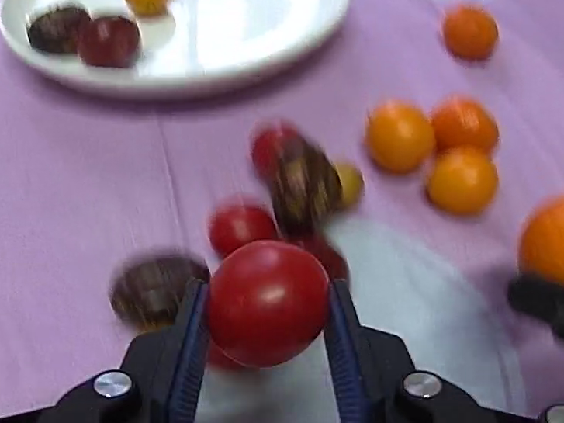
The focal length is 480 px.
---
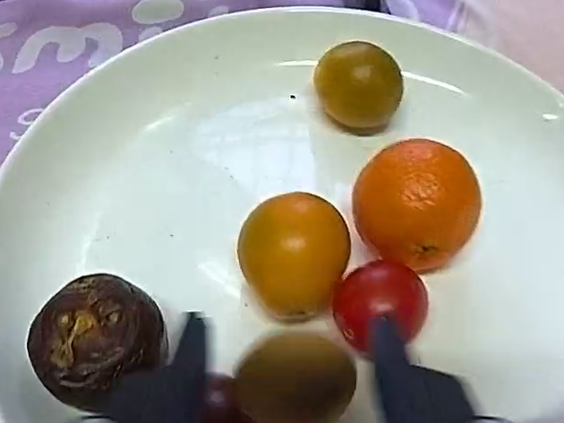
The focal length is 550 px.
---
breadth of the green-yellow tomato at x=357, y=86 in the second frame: 3.9 cm
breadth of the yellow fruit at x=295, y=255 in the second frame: 3.5 cm
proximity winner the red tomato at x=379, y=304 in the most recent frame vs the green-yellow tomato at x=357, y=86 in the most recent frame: the red tomato
